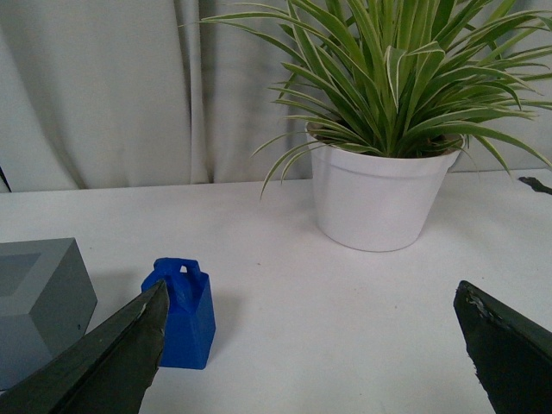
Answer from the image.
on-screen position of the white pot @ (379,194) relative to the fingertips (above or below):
Above.
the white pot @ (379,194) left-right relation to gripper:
Right.
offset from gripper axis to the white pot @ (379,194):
Right 102 mm, down 100 mm.
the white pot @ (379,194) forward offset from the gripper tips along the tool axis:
253 mm.
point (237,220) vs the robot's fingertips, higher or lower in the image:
Higher.
